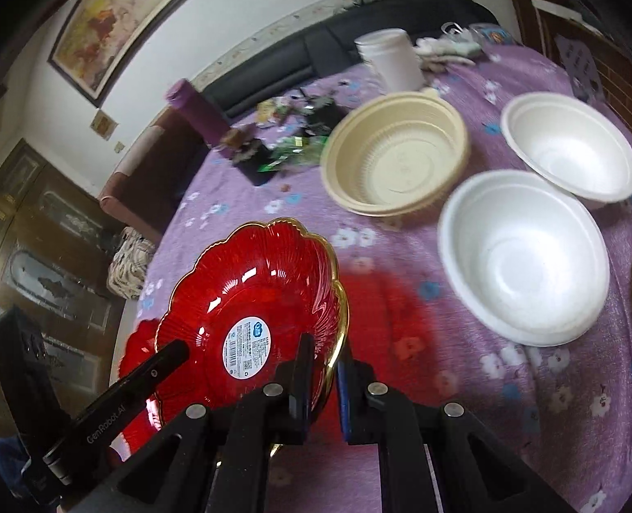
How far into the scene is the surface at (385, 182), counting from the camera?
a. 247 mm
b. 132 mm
a.

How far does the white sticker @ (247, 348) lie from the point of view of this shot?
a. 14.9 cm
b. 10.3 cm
a.

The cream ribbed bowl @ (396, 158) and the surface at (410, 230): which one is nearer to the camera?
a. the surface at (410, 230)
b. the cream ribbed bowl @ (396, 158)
a.

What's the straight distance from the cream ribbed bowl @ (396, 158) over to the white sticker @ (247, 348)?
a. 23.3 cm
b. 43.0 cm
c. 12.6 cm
a.

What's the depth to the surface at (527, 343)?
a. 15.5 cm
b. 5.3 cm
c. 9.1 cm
c.

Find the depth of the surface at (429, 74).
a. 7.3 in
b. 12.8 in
b.

